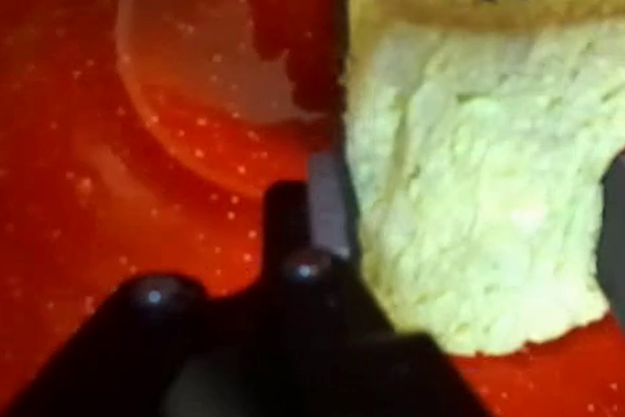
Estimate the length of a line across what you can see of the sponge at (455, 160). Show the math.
True size ≈ 4.5 cm
Endpoints: (346, 160), (612, 160)
Size in pixels = 612 - 346 = 266 px
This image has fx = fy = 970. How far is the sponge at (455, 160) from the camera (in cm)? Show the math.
Depth = focal length × true size / size in pixels = 970 × 4.5 / 266 = 16.4 cm
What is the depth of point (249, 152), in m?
0.188
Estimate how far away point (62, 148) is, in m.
0.171
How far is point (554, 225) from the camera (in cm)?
16.5
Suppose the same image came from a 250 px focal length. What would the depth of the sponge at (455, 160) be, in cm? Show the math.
Depth = focal length × true size / size in pixels = 250 × 4.5 / 266 = 4.2 cm
